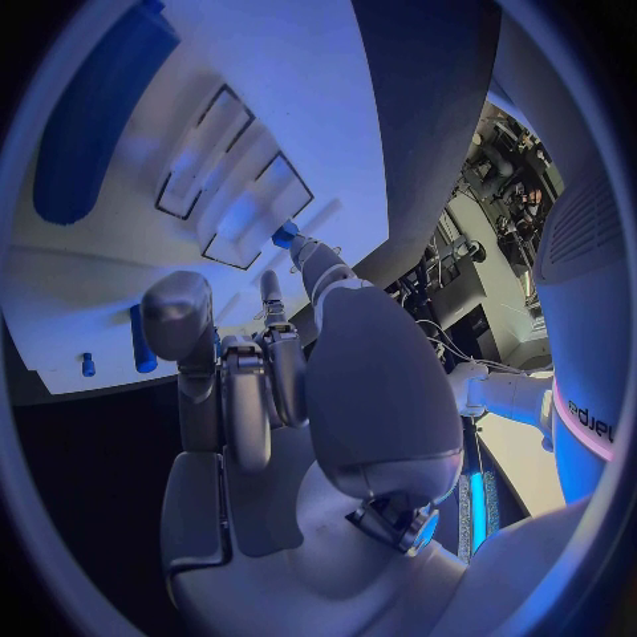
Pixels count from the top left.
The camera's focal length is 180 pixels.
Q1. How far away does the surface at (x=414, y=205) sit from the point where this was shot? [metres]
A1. 0.218 meters

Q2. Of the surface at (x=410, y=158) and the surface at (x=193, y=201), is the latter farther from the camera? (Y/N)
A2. N

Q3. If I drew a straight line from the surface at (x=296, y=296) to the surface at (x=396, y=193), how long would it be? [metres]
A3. 0.174 meters

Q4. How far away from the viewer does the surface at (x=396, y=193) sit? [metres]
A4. 0.174 meters

